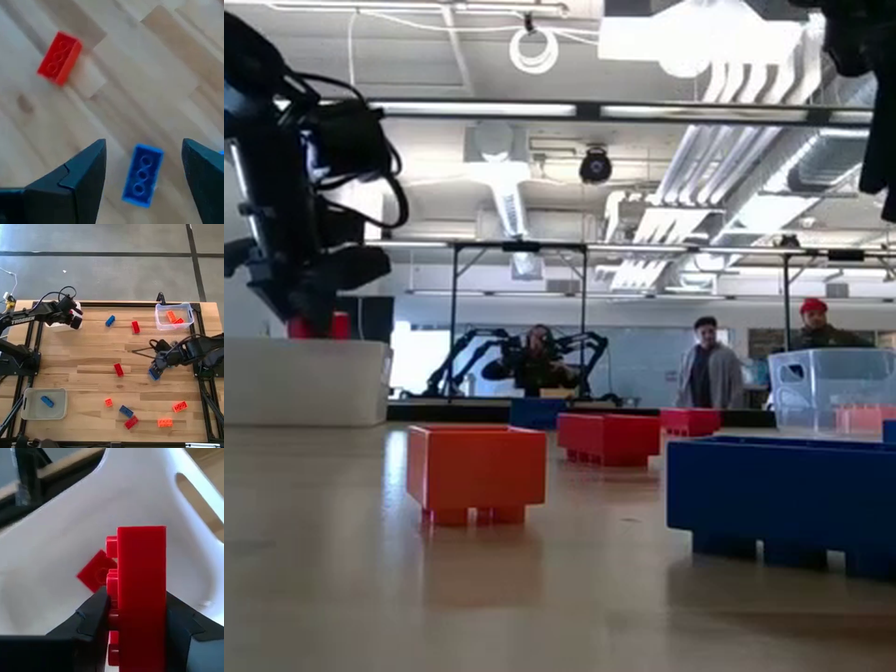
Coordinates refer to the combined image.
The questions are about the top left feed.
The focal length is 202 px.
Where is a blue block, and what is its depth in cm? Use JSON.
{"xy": [142, 174], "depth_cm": 23.4}
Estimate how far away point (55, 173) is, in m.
0.067
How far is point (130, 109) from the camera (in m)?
0.263
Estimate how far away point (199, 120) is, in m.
0.252
